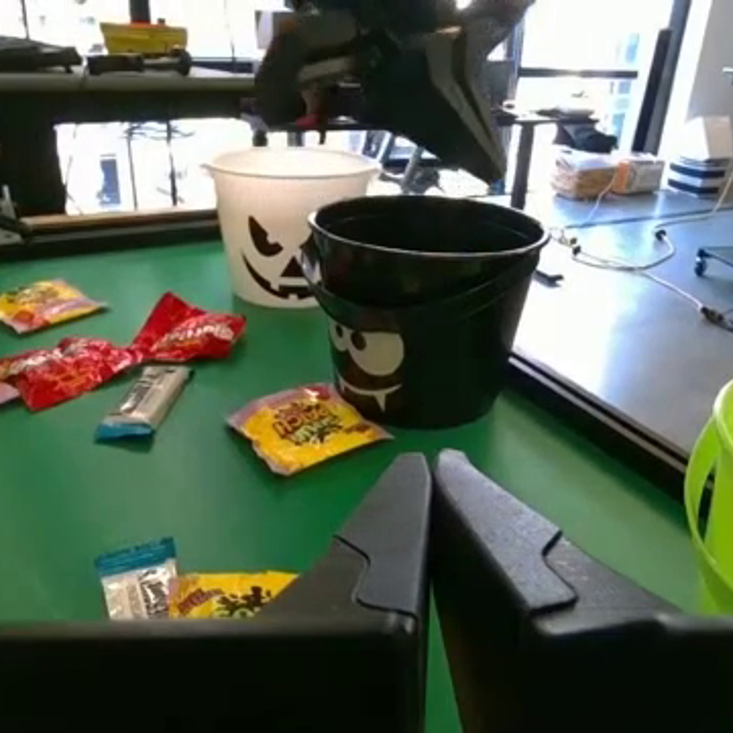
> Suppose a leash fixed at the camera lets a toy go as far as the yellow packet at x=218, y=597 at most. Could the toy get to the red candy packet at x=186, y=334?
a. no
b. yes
a.
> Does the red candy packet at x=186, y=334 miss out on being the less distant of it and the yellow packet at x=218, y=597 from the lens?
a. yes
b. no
a.
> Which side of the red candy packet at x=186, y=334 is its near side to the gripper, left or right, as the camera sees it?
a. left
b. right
b.
